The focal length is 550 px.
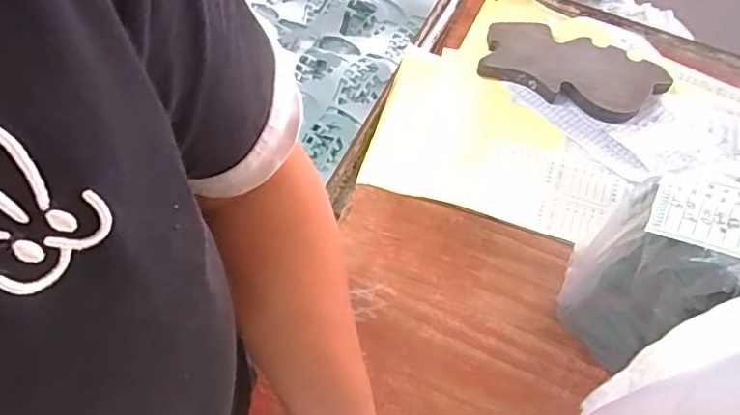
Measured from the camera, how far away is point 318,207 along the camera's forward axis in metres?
0.32

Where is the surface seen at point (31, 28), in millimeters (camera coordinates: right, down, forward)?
(-74, -39, 120)

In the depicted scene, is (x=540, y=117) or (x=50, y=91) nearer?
(x=50, y=91)

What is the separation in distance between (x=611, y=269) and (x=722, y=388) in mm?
276

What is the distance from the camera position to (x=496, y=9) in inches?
28.40

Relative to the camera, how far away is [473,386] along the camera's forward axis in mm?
506

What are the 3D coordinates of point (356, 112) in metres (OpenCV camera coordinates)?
(-0.028, -0.208, 1.191)

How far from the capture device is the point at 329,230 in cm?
33.1

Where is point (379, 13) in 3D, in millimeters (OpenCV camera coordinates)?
(23, -488, 1376)

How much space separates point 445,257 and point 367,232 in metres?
0.09

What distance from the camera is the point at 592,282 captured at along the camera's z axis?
18.30 inches

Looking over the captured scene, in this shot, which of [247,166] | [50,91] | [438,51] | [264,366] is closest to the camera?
[50,91]

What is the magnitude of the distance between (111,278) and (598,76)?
61.3cm

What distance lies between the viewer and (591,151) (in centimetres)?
59.9

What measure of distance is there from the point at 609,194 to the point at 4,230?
1.858 feet

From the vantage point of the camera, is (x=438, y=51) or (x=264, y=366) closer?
(x=264, y=366)

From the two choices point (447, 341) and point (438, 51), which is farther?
point (438, 51)

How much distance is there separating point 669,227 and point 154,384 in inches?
12.98

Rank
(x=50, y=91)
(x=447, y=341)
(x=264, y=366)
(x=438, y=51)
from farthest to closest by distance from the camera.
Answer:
(x=438, y=51), (x=447, y=341), (x=264, y=366), (x=50, y=91)

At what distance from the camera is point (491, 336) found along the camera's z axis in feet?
1.73

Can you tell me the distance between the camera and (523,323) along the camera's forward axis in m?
0.53

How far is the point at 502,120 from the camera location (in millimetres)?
630

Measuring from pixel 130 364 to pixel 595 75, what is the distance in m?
0.61
